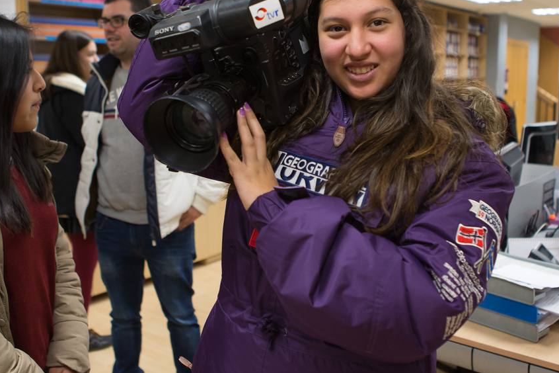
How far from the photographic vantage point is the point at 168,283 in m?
2.10

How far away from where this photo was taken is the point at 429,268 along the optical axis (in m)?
0.72

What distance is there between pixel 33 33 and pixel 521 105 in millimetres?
10709

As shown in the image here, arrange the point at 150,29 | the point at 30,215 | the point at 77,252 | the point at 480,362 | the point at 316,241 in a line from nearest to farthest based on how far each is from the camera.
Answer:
the point at 316,241
the point at 150,29
the point at 30,215
the point at 480,362
the point at 77,252

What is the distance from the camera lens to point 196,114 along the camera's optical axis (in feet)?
2.63

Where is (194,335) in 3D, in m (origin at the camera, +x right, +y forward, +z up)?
(-0.31, 2.13, -0.55)

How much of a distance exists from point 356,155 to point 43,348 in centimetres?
82

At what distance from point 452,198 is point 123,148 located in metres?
1.57

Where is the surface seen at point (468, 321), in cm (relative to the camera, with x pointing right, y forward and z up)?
(54, 161, -38)

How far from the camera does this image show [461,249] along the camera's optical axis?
734 millimetres

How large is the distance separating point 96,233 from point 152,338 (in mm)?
1004

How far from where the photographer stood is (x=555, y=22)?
1047 centimetres

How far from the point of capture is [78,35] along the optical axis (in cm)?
272

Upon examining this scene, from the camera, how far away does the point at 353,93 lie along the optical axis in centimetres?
88

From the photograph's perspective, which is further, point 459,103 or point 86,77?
point 86,77

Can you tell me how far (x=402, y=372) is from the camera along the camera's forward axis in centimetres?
87

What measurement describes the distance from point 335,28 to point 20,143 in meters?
0.82

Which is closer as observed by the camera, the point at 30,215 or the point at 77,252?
the point at 30,215

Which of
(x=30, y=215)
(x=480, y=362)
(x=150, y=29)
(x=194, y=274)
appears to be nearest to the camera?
(x=150, y=29)

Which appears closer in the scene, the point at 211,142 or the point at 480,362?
the point at 211,142

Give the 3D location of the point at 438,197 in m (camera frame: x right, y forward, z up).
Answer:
(0.22, 0.78, -0.01)

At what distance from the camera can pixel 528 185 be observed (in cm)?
209

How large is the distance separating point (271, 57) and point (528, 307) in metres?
1.08
